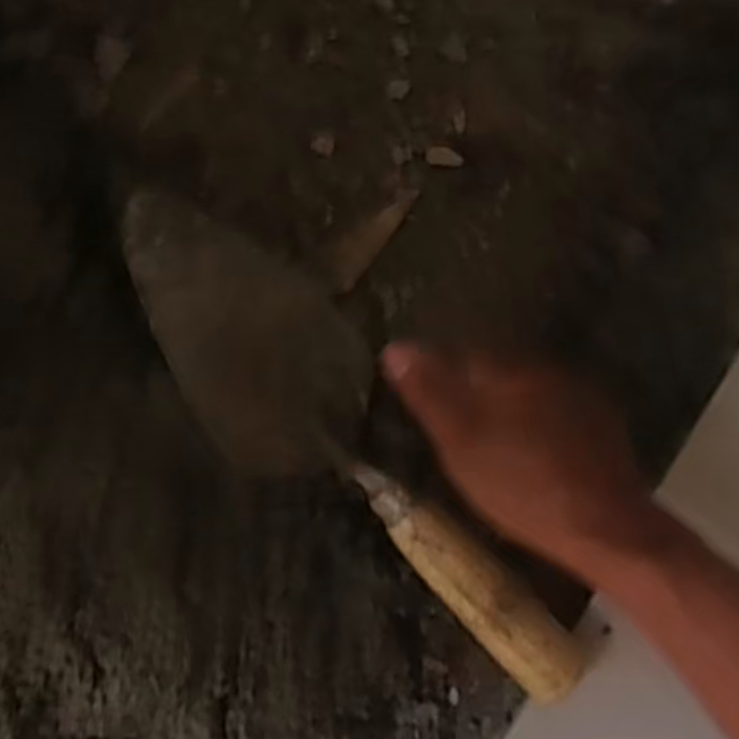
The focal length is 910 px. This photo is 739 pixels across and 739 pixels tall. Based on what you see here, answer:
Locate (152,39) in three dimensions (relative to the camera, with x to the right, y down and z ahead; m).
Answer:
(-0.123, -0.187, 0.493)

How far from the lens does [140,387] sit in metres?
0.450

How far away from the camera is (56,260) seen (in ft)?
1.514

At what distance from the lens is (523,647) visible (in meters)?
0.443

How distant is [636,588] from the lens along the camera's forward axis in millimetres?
362

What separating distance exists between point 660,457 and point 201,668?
25.5 cm

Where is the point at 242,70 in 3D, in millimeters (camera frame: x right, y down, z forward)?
(-73, -172, 506)

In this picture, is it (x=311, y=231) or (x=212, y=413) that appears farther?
(x=311, y=231)

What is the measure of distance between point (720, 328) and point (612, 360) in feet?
0.202

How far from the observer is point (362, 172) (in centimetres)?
51.1

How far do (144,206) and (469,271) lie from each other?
0.601 feet

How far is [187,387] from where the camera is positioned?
1.470ft

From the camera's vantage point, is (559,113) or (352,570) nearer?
(352,570)

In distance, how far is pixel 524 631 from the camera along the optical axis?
1.460 feet

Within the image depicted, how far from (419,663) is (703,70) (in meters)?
0.379

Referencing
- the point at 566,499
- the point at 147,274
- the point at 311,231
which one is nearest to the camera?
the point at 566,499

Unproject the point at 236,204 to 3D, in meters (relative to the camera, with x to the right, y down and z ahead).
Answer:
(-0.074, -0.092, 0.495)

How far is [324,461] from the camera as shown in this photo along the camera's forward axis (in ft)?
1.553

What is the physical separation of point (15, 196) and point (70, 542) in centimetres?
17.8

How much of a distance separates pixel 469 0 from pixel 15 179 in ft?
0.909

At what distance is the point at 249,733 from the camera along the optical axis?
17.37 inches

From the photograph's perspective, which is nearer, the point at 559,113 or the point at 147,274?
the point at 147,274

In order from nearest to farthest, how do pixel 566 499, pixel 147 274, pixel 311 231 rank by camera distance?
pixel 566 499 → pixel 147 274 → pixel 311 231
